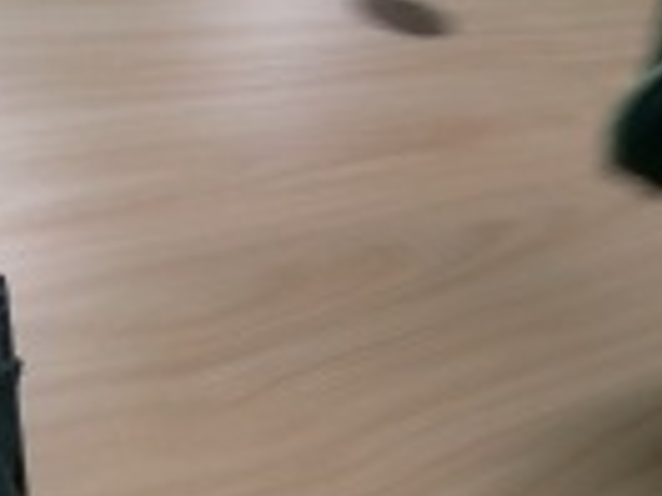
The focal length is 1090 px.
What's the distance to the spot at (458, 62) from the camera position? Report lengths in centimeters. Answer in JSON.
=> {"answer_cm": 51.3}
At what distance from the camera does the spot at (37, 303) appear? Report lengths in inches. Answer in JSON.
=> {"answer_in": 11.8}
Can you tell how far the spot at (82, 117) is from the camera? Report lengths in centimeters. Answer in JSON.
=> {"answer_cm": 39.0}
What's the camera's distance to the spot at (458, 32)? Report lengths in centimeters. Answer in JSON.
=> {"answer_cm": 54.6}
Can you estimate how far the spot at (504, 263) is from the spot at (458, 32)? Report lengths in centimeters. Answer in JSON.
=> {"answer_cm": 20.4}
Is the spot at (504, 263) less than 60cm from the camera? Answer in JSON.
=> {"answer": true}
